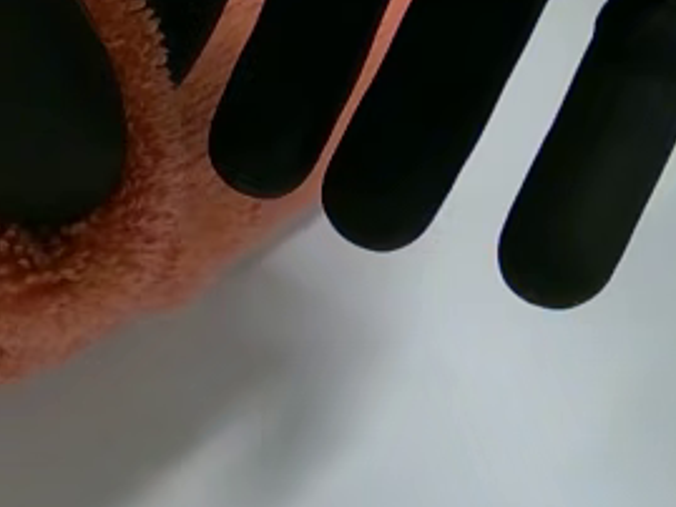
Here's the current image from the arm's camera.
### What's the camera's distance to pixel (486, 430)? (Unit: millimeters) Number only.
229

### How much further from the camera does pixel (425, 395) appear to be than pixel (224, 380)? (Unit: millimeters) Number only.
41

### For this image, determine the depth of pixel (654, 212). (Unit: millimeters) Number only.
388

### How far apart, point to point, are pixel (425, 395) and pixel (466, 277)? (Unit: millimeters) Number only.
49

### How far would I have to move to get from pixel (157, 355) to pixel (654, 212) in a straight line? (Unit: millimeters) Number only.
267

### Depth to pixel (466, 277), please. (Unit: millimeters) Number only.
260

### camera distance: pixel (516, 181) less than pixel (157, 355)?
No.

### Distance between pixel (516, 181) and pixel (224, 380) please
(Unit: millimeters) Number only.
160

